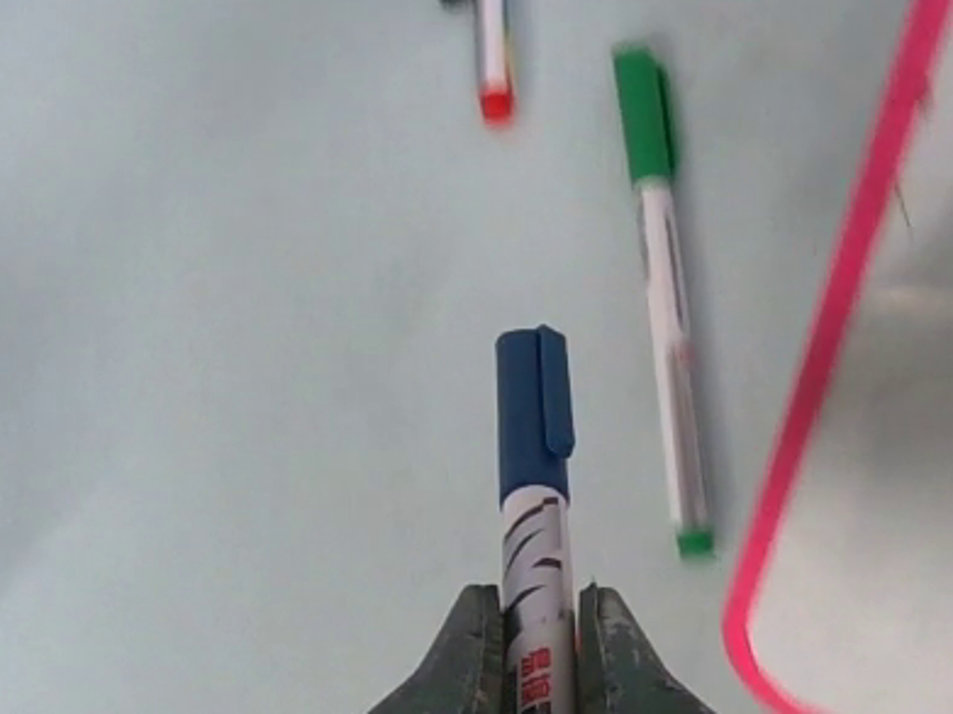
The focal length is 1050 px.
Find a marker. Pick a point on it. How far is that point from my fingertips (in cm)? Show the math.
Where the fingertips would meet: at (547, 615), depth: about 14.9 cm
Marker: at (639, 76), depth: about 28.7 cm
Forward = object depth - fingertip depth = 28.7 - 14.9 = 13.8 cm
Right of the fingertips: about 2.5 cm
Down from the fingertips: about -13.2 cm
Straight-line distance = sqrt(forward^2 + right^2 + down^2) = sqrt(13.8^2 + 2.5^2 + (-13.2)^2) = 19.3 cm
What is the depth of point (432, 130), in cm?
30.6
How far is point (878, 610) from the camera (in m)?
0.207
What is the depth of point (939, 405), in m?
0.179
